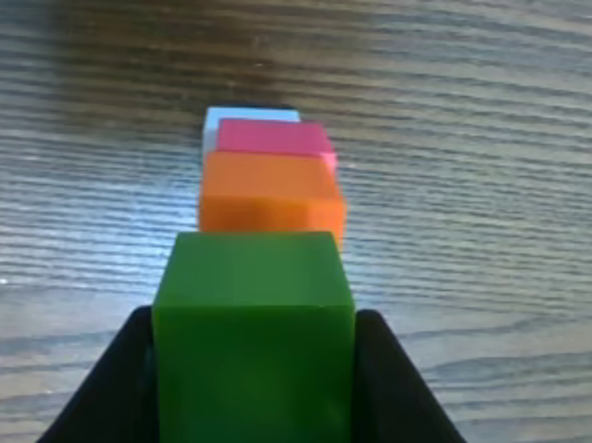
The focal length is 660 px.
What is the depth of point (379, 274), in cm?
20.4
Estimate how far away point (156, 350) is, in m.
0.09
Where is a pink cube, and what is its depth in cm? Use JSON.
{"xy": [280, 140], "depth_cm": 15.0}
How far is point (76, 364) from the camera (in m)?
0.21
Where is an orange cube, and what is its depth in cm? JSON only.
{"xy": [274, 204], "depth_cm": 12.4}
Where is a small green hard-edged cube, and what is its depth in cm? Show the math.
Location: (256, 320)
Opposite edges: (158, 356), (351, 353)
Size in pixels = sqrt((351 - 158)^2 + (356 - 353)^2) = 193 px
Physical size ≈ 2.6 cm
Depth = focal length * physical size / size in pixels = 660 * 2.6 / 193 = 8.9 cm
